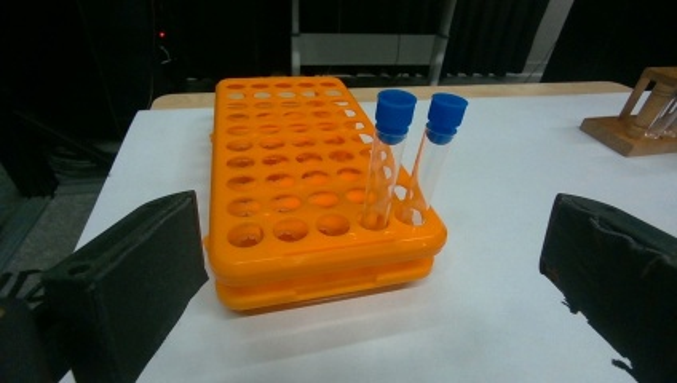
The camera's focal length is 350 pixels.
**Question:** What width must the gripper clear to close on the blue cap near (444,114)?
**Answer:** 0.014 meters.

**Question:** Teleop here, how wide is the test tube near (396,102) so I can set the jaws?
**Answer:** 0.014 meters.

**Question:** How long is the blue cap near (444,114)?
**Answer:** 0.023 meters.

**Question:** What's the spatial distance between the orange rack near (294,252) and the test tube near (396,102)?
**Answer:** 0.085 meters.

